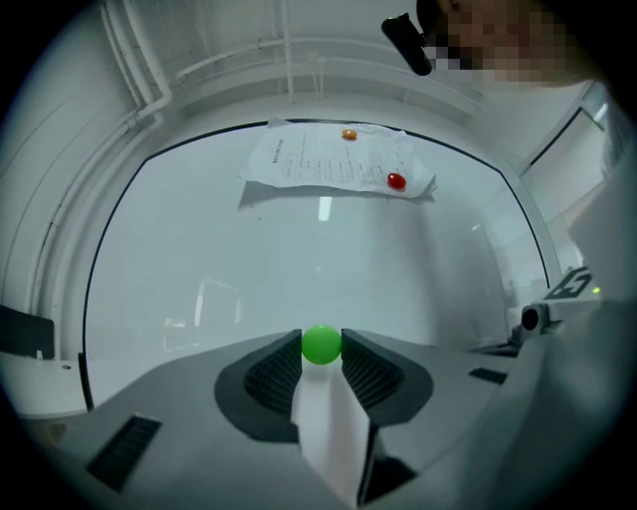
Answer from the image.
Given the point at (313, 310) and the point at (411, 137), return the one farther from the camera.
The point at (411, 137)

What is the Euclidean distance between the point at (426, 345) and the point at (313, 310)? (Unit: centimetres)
12.5 cm

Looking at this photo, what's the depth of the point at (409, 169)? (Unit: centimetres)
21.1 cm

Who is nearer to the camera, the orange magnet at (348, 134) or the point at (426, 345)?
The point at (426, 345)

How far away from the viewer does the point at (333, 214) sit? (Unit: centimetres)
17.3 cm

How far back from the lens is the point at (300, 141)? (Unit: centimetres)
22.5 cm

